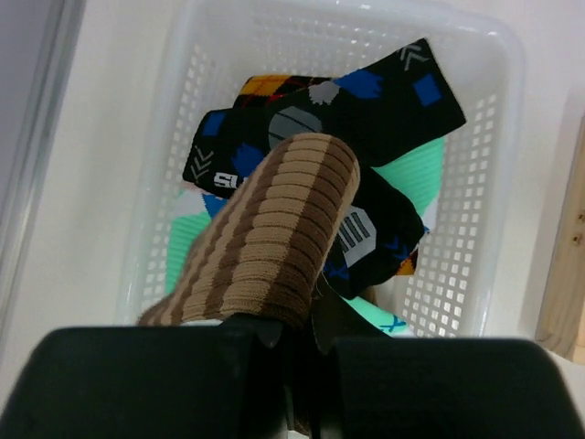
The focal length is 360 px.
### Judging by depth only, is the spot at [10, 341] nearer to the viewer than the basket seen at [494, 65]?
nope

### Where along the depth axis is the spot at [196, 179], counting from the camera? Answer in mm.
289

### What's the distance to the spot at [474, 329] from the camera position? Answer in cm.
25.6

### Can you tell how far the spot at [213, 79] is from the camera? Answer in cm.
31.1

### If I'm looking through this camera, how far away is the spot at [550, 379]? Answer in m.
0.031

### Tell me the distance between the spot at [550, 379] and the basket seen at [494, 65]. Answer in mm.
300

